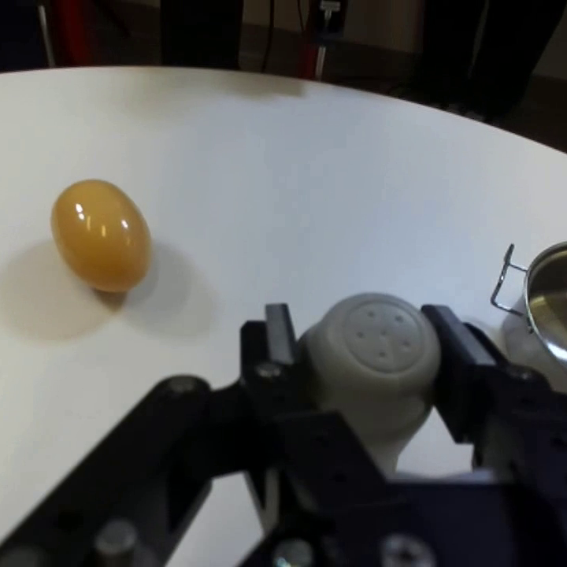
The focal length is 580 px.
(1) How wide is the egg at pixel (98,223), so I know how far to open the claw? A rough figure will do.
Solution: About 6cm, judging by the image.
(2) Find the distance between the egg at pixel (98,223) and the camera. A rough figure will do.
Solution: I'd estimate 27cm.
